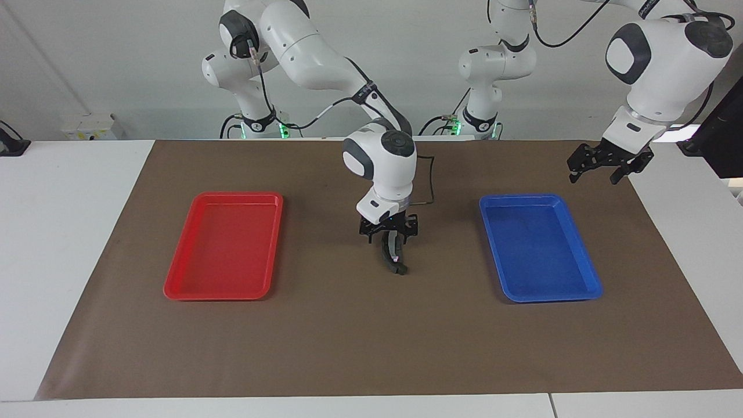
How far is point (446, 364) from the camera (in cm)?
82.6
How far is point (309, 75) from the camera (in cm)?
75.3
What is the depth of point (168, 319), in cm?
87.4
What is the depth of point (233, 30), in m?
0.776
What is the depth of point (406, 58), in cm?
168.7
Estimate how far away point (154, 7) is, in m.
1.443
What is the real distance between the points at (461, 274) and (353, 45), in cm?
118.0
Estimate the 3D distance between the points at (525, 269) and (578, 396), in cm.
30.9
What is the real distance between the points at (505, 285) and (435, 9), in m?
1.194
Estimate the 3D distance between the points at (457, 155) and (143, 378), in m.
1.064
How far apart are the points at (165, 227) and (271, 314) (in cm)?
42.8
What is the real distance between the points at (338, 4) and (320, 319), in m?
1.267
